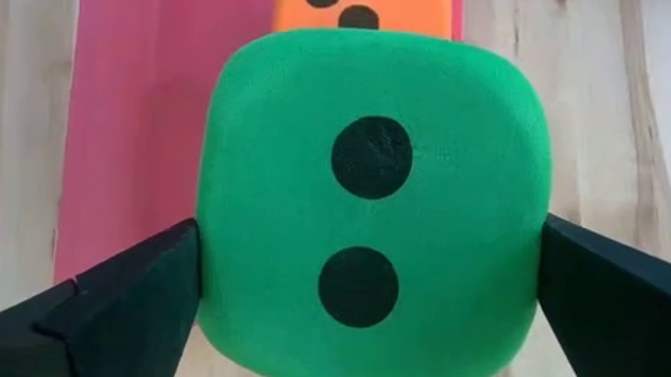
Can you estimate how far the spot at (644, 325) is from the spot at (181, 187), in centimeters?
About 25.5 centimeters apart.
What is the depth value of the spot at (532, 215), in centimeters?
Estimated at 9.8 centimeters.
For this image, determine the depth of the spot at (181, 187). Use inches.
It's about 11.2 inches away.
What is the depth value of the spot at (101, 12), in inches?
Looks like 11.4 inches.
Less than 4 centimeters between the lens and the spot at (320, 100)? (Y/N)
N.
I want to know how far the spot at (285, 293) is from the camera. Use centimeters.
It's roughly 10.1 centimeters from the lens.
